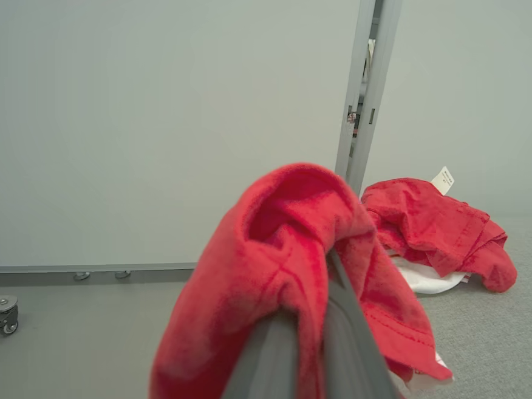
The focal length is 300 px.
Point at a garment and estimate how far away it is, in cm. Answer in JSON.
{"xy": [441, 232], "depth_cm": 34.9}
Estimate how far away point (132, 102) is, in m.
0.591
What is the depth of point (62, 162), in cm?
61.8
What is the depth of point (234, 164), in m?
0.691
